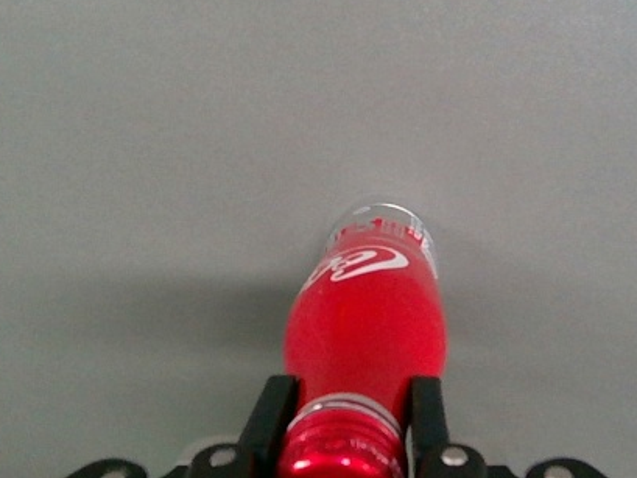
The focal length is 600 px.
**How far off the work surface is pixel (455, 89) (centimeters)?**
0.0

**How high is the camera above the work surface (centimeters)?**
29.1

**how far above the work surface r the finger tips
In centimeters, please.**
15.0

